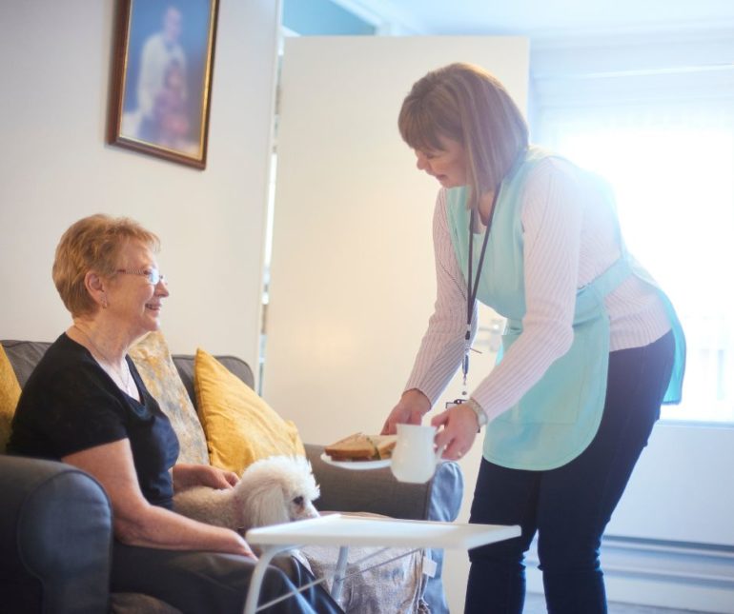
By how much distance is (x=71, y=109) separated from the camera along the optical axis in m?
2.53

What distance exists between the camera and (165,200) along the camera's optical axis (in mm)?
2898

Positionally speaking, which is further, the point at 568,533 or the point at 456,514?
the point at 456,514

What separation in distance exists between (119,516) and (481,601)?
63 centimetres

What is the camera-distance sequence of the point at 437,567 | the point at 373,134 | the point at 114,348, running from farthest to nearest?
the point at 373,134, the point at 437,567, the point at 114,348

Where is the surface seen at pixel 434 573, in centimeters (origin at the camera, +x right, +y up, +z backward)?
(16, -65, -226)

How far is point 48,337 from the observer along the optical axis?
8.09 feet

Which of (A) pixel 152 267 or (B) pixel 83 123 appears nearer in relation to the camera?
(A) pixel 152 267

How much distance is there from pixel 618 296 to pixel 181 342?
1782 millimetres

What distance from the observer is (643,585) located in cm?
392

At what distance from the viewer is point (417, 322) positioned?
3605mm

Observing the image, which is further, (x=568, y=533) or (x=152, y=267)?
(x=152, y=267)

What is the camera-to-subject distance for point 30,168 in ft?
7.88

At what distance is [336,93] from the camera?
12.1 ft

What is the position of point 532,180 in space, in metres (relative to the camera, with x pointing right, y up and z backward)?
(0.26, 0.20, -1.47)

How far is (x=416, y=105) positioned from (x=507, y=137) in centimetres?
16

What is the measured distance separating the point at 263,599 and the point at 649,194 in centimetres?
323

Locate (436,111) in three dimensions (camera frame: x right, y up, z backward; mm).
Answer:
(111, 315, -1499)

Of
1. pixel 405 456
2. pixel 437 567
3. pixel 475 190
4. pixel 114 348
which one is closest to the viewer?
pixel 405 456

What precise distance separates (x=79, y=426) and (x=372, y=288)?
7.03ft

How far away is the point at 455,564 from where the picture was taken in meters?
3.53

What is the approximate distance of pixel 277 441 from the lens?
253 cm

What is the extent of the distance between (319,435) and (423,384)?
2042mm
